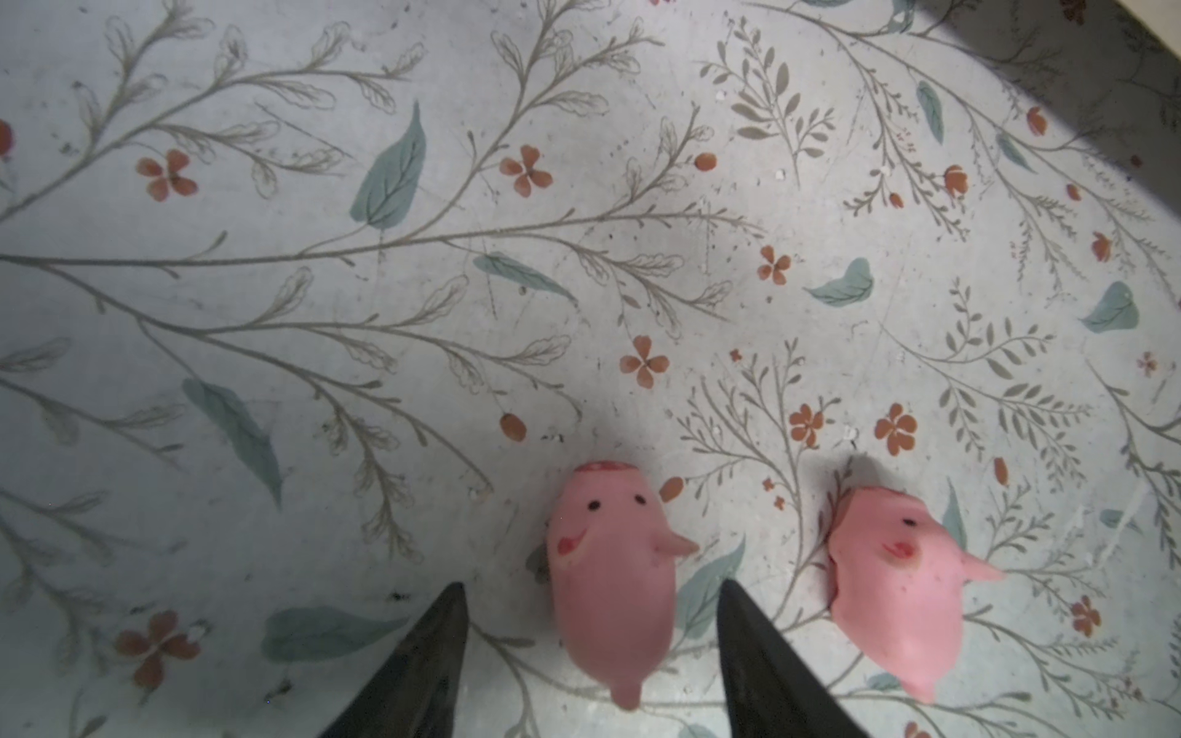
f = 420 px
For a 4.4 centimetres opening, is the small pink plastic pig located at (x=612, y=547) narrow enough? Yes or no?
Answer:
yes
What's the range from the camera to the small pink plastic pig located at (x=612, y=547)? A rough figure will do. Don't use digits.
Answer:
nine centimetres
